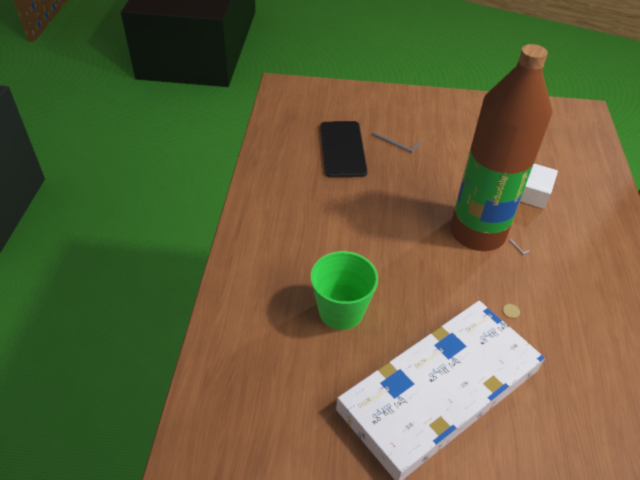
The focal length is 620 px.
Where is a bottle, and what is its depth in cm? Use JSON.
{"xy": [502, 153], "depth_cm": 80.7}
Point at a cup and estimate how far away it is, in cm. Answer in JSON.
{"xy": [343, 286], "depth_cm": 86.5}
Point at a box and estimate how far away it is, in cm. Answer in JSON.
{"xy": [437, 388], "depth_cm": 74.7}
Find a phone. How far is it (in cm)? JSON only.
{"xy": [343, 149], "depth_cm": 108.4}
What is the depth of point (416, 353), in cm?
77.9
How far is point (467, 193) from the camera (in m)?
0.889
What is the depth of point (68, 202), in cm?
229.6
